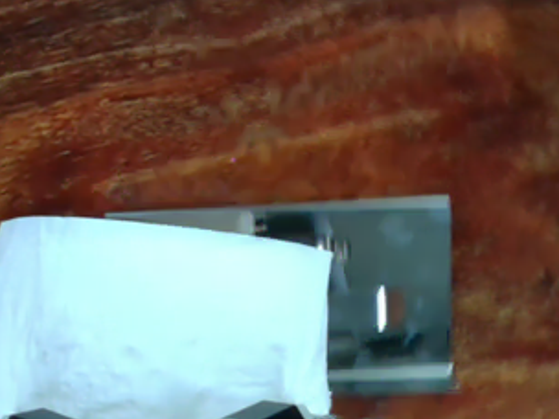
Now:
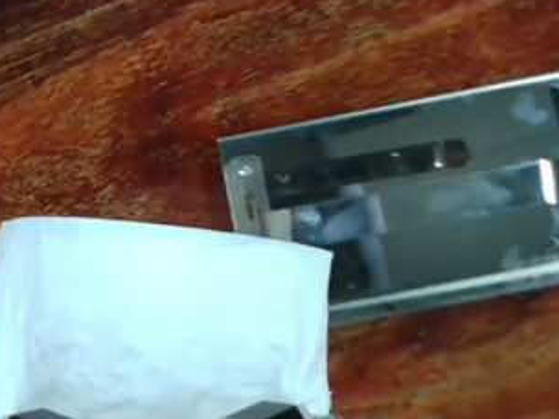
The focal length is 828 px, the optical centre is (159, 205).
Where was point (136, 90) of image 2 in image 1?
[40, 155]
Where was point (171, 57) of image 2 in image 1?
[77, 129]
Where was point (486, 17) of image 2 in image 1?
[373, 138]
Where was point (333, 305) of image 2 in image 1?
hidden
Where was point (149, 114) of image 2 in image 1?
[49, 179]
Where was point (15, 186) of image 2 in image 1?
out of view
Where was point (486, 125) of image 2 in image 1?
[358, 238]
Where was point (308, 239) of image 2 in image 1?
hidden
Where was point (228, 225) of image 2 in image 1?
hidden
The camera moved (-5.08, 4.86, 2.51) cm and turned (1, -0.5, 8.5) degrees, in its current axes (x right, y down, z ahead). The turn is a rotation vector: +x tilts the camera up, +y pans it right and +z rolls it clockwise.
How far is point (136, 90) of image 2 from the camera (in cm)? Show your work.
Same point in image 1: (40, 155)
Lens distortion: small
With the camera's turn undone = (40, 155) rotated by (-1, 0.5, -8.5) degrees = (42, 187)
Parallax in y = 187 - 90 = 97 px
Pixels from centre = 187 - 205 = -18 px
Depth = (focal length · move down - pixels from centre · move ahead) / parallax = (828 · 4.86 - (-18) · 2.51) / 97 = (4024.08 - (-45.18)) / 97 = 4069.26 / 97 = 42.0 cm
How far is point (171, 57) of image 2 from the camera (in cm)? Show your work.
Same point in image 1: (77, 129)
Lens distortion: small
With the camera's turn undone = (77, 129) rotated by (-1, 0.5, -8.5) degrees = (75, 156)
Parallax in y = 156 - 57 = 99 px
Pixels from centre = 156 - 205 = -49 px
Depth = (focal length · move down - pixels from centre · move ahead) / parallax = (828 · 4.86 - (-49) · 2.51) / 99 = (4024.08 - (-122.99)) / 99 = 4147.07 / 99 = 41.9 cm
